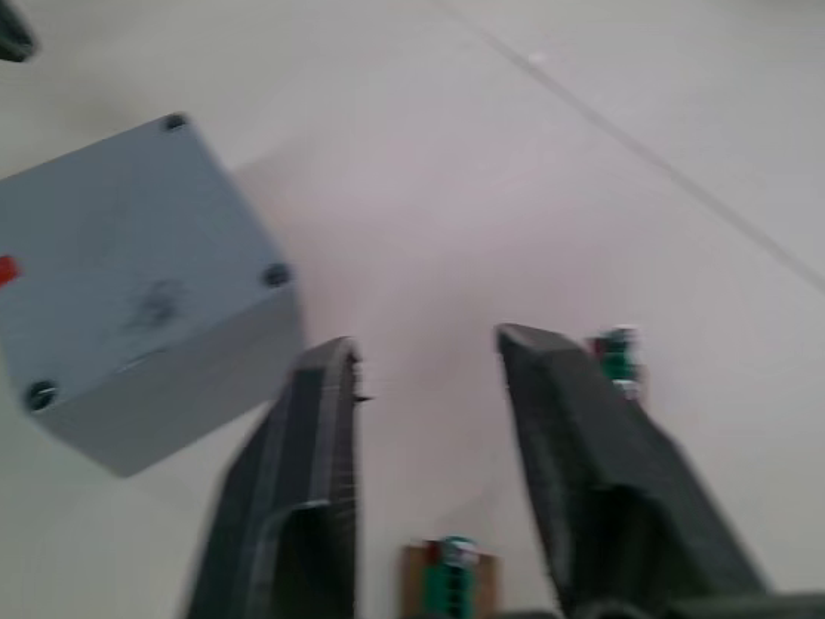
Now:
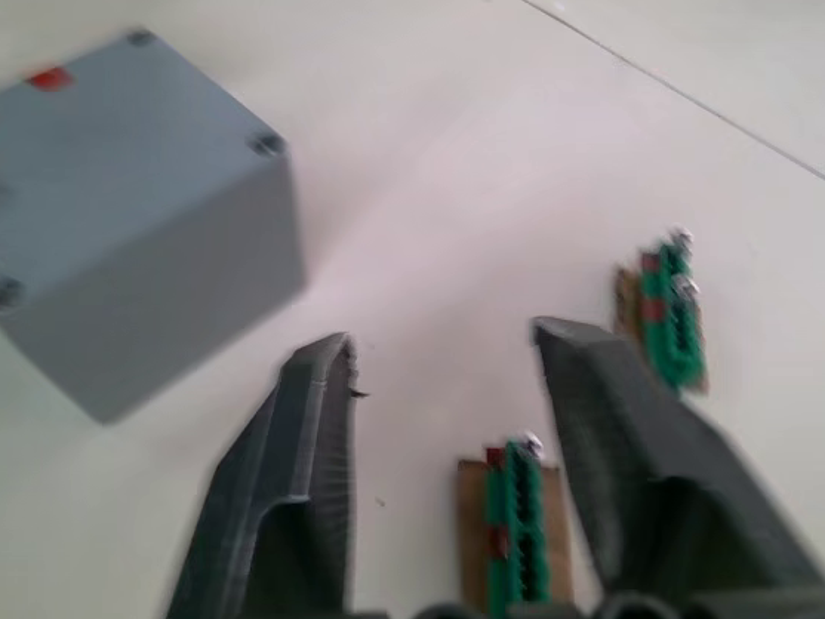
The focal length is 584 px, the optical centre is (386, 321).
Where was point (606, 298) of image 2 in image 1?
hidden
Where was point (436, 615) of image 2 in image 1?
on the gripper
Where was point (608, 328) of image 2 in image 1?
hidden
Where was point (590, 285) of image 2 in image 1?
hidden
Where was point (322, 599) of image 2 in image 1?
on the gripper
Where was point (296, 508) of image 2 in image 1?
on the gripper
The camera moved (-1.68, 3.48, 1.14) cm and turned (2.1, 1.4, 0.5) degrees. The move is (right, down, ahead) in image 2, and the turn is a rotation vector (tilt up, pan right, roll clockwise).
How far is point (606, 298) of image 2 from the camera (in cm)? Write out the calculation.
Same point in image 1: hidden, so can't triangulate
Depth ~ 18.7 cm
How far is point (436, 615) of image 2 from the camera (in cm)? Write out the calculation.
Same point in image 1: it moves with the camera, so can't triangulate
Depth ~ 5.4 cm
